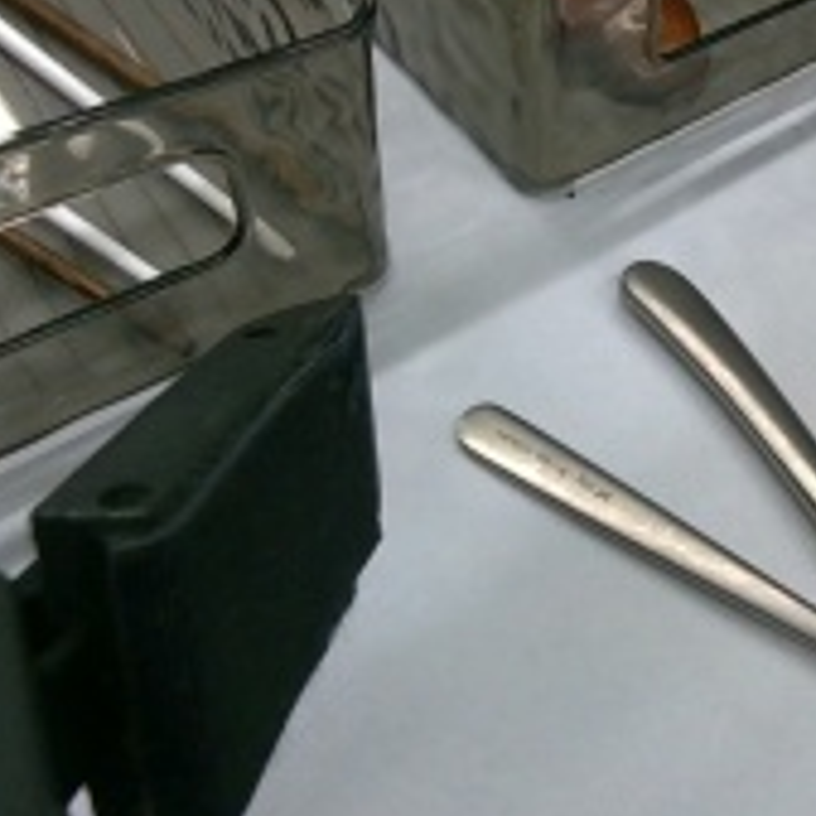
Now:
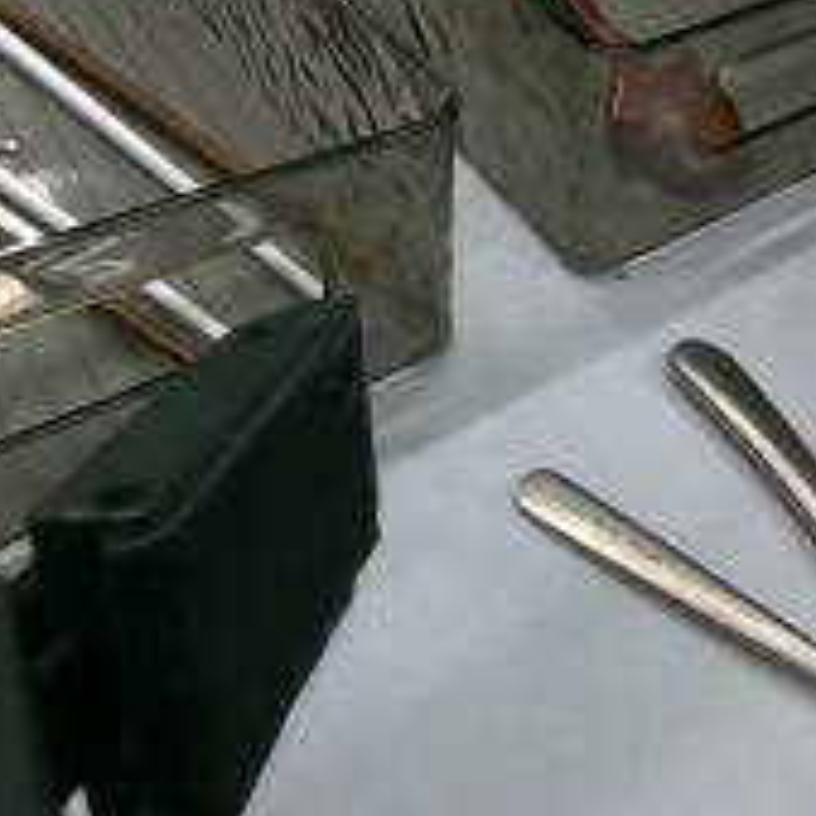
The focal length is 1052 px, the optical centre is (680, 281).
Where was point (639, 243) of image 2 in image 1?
[589, 159]
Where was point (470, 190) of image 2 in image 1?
[408, 104]
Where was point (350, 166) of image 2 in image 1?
[266, 78]
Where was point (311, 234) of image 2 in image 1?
[229, 154]
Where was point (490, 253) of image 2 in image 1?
[429, 171]
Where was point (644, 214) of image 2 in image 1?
[593, 127]
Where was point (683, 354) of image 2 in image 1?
[636, 278]
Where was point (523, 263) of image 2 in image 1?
[465, 181]
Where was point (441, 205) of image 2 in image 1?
[365, 119]
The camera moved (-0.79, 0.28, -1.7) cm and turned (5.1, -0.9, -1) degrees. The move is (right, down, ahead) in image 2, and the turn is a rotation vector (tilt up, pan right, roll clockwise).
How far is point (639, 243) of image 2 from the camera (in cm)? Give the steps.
Same point in image 1: (589, 159)
Lens distortion: small
Corrected for the turn = (589, 159) rotated by (-5.1, 0.9, 1) degrees = (607, 252)
Disparity in x = 607 − 639 = -32 px
Pixels from centre = 607 − 680 = -73 px
Depth = (focal length × move right − pixels from centre × move ahead) ÷ disparity = (1052 × (-0.79) − (-73) × (-1.7)) ÷ (-32) = (-831.08 − 124.1) ÷ (-32) = -955.18 ÷ (-32) = 29.8 cm
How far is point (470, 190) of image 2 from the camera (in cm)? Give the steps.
Same point in image 1: (408, 104)
Lens distortion: small
Corrected for the turn = (408, 104) rotated by (-5.1, 0.9, 1) degrees = (431, 195)
Disparity in x = 431 − 470 = -39 px
Pixels from centre = 431 − 680 = -249 px
Depth = (focal length × move right − pixels from centre × move ahead) ÷ disparity = (1052 × (-0.79) − (-249) × (-1.7)) ÷ (-39) = (-831.08 − 423.3) ÷ (-39) = -1254.38 ÷ (-39) = 32.2 cm
